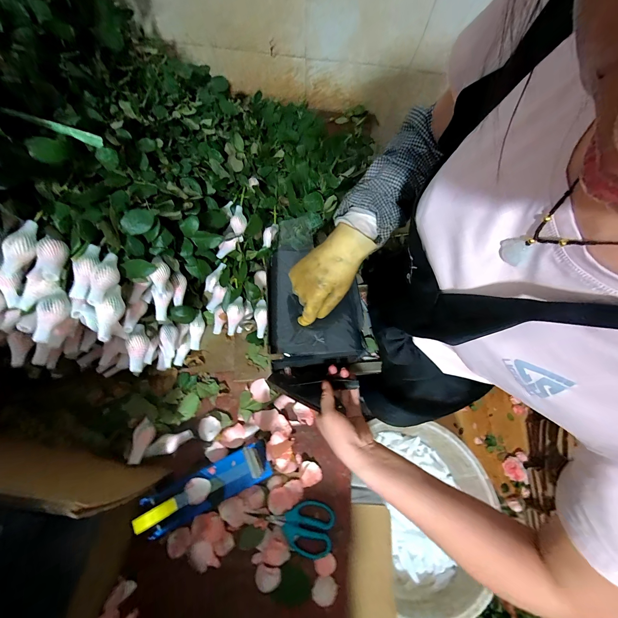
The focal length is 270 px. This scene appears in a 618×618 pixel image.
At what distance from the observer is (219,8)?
0.927m

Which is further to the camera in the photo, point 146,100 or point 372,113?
point 372,113

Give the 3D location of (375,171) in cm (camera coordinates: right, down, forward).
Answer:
(10.3, -21.4, 41.8)

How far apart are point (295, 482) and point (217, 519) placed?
0.143 m

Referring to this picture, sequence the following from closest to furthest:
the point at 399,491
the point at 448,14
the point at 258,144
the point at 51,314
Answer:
the point at 399,491, the point at 51,314, the point at 258,144, the point at 448,14

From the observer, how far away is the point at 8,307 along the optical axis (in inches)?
15.30

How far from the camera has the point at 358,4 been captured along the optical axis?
0.864 metres

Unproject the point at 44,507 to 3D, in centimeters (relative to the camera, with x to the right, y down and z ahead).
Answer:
(-28.9, 21.7, 29.3)

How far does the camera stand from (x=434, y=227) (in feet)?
0.865

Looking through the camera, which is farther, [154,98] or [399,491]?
[154,98]

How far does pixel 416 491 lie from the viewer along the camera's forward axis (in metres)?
0.326

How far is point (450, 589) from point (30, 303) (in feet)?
4.245

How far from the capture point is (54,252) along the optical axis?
382mm

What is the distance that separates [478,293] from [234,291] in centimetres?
45.2

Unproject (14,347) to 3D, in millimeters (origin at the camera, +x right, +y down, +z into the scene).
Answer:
(-459, 60, 417)

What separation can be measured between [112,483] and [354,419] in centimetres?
41.0

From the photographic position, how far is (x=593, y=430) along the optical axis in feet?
0.615

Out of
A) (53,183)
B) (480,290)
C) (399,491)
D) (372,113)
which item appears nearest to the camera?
(480,290)

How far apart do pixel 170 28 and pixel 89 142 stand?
0.952m

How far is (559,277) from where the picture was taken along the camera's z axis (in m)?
0.185

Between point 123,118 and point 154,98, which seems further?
point 154,98

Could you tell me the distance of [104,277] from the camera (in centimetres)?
37.8

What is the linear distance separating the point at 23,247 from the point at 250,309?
0.356 m
